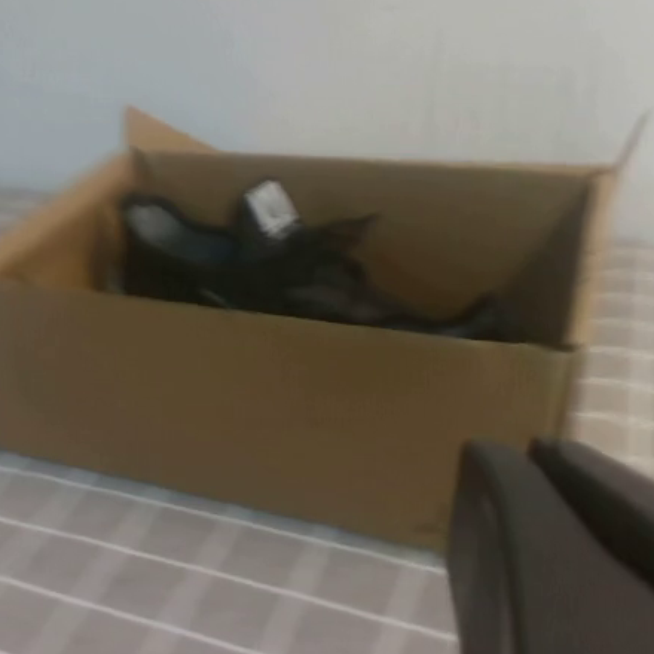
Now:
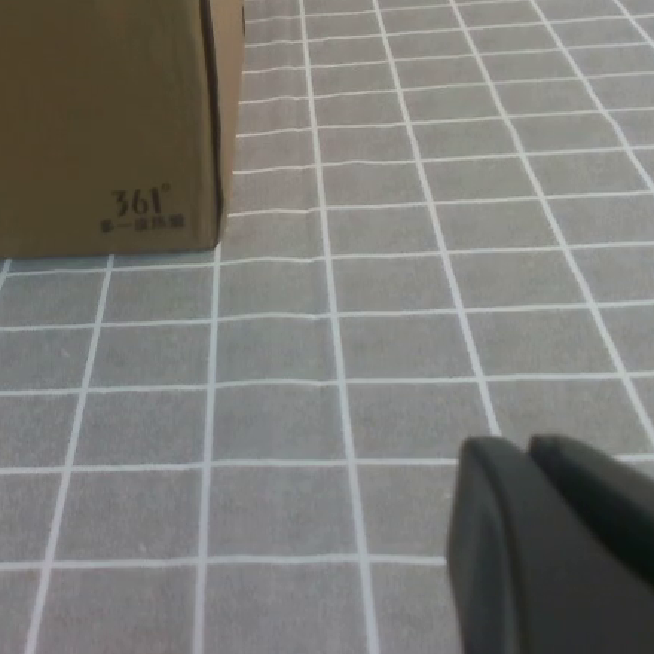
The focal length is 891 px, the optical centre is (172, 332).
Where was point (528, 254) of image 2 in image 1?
out of view
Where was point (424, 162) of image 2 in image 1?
out of view
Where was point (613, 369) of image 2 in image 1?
out of view
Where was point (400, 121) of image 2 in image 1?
out of view
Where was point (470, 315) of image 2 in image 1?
out of view
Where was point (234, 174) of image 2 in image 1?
hidden
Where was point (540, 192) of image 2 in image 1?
out of view
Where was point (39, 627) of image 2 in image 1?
out of view
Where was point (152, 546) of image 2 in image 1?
out of view
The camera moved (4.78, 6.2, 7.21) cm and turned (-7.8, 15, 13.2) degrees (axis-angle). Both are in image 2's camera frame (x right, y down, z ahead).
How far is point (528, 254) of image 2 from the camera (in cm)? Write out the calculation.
In image 1: out of view, so can't triangulate
Depth by eye ≈ 37.8 cm
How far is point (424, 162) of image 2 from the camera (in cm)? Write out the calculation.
In image 1: out of view, so can't triangulate
Depth by eye ≈ 44.4 cm
